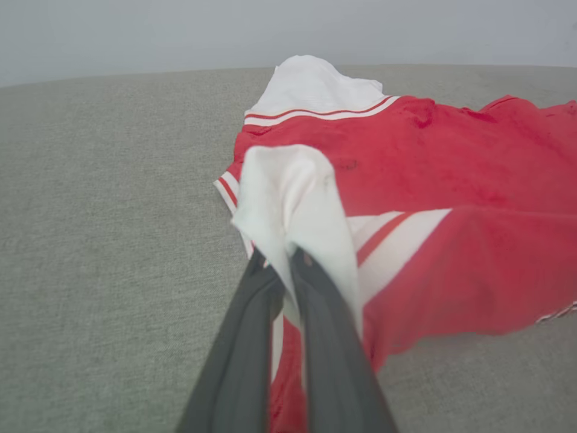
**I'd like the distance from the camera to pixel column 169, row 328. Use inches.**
6.4in

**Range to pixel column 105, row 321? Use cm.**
16.3cm

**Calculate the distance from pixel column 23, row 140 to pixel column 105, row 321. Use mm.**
206mm

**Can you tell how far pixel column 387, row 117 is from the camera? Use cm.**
27.2cm

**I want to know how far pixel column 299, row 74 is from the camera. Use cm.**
32.0cm

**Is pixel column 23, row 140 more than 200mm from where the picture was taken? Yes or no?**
yes

